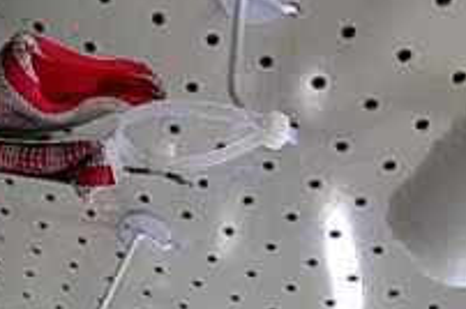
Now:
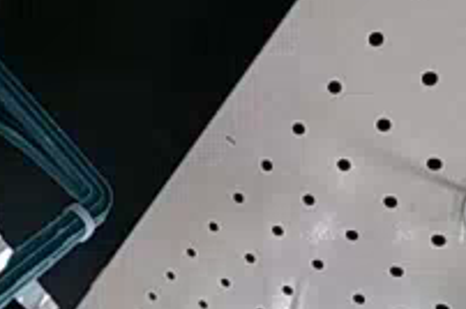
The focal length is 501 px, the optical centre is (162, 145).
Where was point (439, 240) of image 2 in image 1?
[213, 40]
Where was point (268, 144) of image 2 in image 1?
[30, 3]
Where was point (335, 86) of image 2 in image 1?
out of view
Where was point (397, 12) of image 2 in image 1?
out of view
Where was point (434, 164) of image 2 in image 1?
out of view
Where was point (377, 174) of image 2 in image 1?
out of view
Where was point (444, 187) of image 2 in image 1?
out of view
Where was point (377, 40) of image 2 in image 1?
out of view
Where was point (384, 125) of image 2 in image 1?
out of view
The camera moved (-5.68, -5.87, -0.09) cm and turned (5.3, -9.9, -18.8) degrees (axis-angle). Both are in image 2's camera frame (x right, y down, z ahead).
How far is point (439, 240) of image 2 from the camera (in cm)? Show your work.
Match in image 1: (213, 40)
Lens distortion: small
With the camera's turn undone = (213, 40) rotated by (-5.3, 9.9, 18.8) degrees = (325, 121)
Parallax in y = 121 - 240 = -119 px
Pixels from centre = 121 - 145 = -24 px
Depth = (focal length * move down - pixels from centre * move ahead) / parallax = (501 * (-5.87) - (-24) * (-0.09)) / (-119) = (-2940.87 - 2.16) / (-119) = -2943.03 / (-119) = 24.7 cm
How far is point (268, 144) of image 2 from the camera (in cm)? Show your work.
Match in image 1: (30, 3)
Lens distortion: small
With the camera's turn undone = (30, 3) rotated by (-5.3, 9.9, 18.8) degrees = (162, 34)
Parallax in y = 34 - 144 = -110 px
Pixels from centre = 34 - 145 = -111 px
Depth = (focal length * move down - pixels from centre * move ahead) / parallax = (501 * (-5.87) - (-111) * (-0.09)) / (-110) = (-2940.87 - 9.99) / (-110) = -2950.86 / (-110) = 26.8 cm
